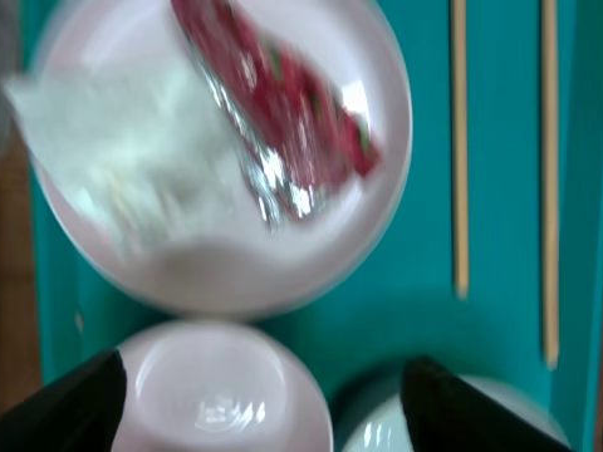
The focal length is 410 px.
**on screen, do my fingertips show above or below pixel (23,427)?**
Above

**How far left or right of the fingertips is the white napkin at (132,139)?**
6.6 cm left

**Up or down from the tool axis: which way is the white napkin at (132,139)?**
Up

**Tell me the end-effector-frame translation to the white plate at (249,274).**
0.8 cm left, 4.6 cm down, 11.5 cm forward

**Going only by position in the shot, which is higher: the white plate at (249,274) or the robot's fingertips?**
The white plate at (249,274)

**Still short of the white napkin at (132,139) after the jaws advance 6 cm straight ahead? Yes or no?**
Yes

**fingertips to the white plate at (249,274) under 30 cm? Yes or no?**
Yes

